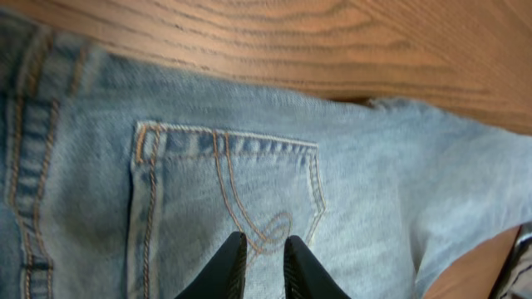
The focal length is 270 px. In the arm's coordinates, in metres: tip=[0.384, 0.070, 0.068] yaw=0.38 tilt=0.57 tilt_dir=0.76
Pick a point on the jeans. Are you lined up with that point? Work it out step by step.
Jeans: pixel (161, 158)
Spot straight below the gripper: (198, 179)
Error right in the image ≈ -0.020 m
Error up in the image ≈ 0.015 m
Image right, in the arm's axes = (cos(yaw), sin(yaw)) = (cos(0.38), sin(0.38)) = (0.929, 0.371)
Image up, in the arm's axes = (-sin(yaw), cos(yaw)) = (-0.371, 0.929)
Move = error right · image right + error up · image up = -0.020 · (0.929, 0.371) + 0.015 · (-0.371, 0.929) = (-0.024, 0.007) m
New position = tip + move = (0.384, 0.070) + (-0.024, 0.007) = (0.360, 0.077) m
Length of the move = √((-0.024)² + 0.007²) = 0.025 m
Lined up (within 0.02 m)? 0.025 ≥ 0.02, so no
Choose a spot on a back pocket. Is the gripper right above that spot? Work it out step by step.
Back pocket: pixel (224, 182)
Spot straight below the gripper: (198, 179)
Error right in the image ≈ 0.017 m
Error up in the image ≈ -0.004 m
Image right, in the arm's axes = (cos(yaw), sin(yaw)) = (cos(0.38), sin(0.38)) = (0.929, 0.371)
Image up, in the arm's axes = (-sin(yaw), cos(yaw)) = (-0.371, 0.929)
Move = error right · image right + error up · image up = 0.017 · (0.929, 0.371) + (-0.004) · (-0.371, 0.929) = (0.017, 0.003) m
New position = tip + move = (0.384, 0.070) + (0.017, 0.003) = (0.401, 0.073) m
Length of the move = √(0.017² + 0.003²) = 0.017 m
Lined up (within 0.02 m)? 0.017 < 0.02, so yes
